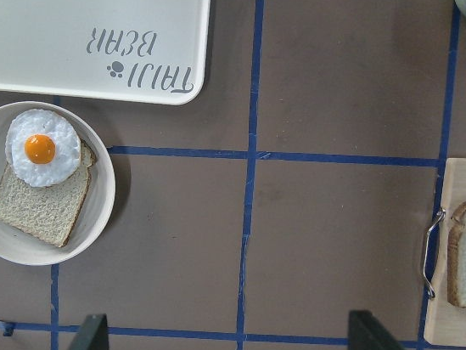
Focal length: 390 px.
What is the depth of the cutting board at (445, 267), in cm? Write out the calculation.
Actual size ≈ 21.8 cm
Edge pixels: (445, 175), (445, 344)
Size in pixels = 344 - 175 = 169 px
Depth = focal length · actual size / size in pixels = 390 · 21.8 / 169 = 50.3 cm
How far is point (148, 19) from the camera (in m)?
0.48
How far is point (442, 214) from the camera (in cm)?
48.8
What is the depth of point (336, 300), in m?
0.51
